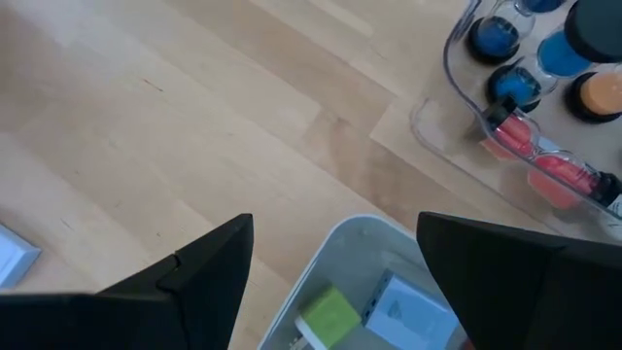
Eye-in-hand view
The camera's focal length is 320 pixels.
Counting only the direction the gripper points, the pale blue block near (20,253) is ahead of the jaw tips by 11.7 cm.
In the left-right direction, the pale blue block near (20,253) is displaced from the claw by 24.4 cm left.
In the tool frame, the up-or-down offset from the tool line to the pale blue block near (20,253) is 9.3 cm down.
